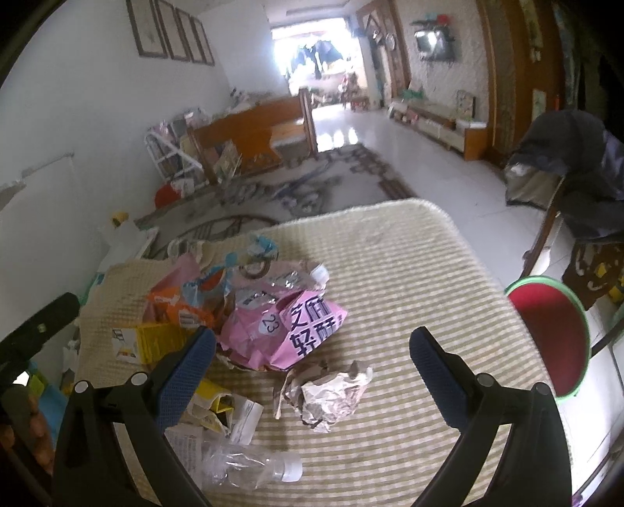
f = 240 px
[request] Looking at this photo, what's the depth of pixel x=251, y=158? Use a full sentence.
[reply] The depth at pixel x=251, y=158 is 0.724 meters.
[request] Could you work out the distance between pixel x=479, y=301 and pixel x=210, y=391? Use a full sentence.
[reply] Pixel x=479, y=301 and pixel x=210, y=391 are 0.306 meters apart.
[request] Estimate the real-world distance between pixel x=460, y=282 and pixel x=230, y=228. Use a full sentence.
[reply] The distance from pixel x=460, y=282 to pixel x=230, y=228 is 0.433 meters.
[request] In this picture, how far from the camera is pixel x=479, y=301? Use a full sentence.
[reply] The estimated depth of pixel x=479, y=301 from the camera is 0.239 meters.
[request] How far away does pixel x=230, y=228 sit from the point where this was shot? Use a full sentence.
[reply] Measured from the camera, pixel x=230, y=228 is 0.480 meters away.
[request] Please report the distance between the lens and pixel x=154, y=196. Use a full sentence.
[reply] Pixel x=154, y=196 sits 0.927 meters from the camera.
